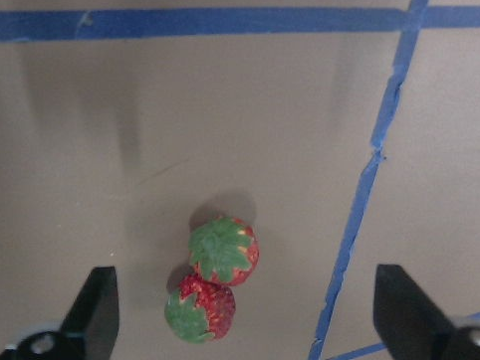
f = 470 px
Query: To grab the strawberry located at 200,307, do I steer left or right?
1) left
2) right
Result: 1
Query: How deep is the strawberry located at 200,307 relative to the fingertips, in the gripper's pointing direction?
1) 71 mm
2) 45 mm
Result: 2
